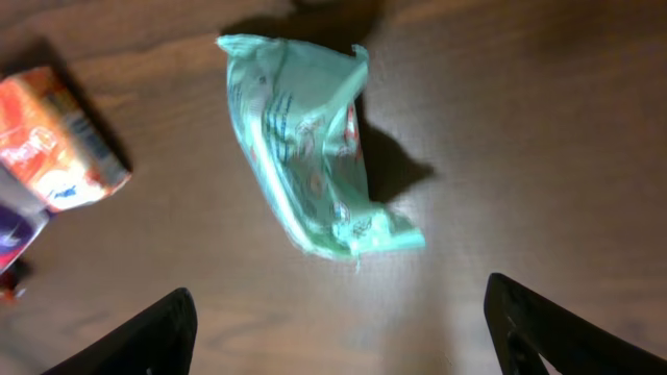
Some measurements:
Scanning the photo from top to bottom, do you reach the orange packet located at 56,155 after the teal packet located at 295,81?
yes
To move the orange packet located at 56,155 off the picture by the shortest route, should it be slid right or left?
left
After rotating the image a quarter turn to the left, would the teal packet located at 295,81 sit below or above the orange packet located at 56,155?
above
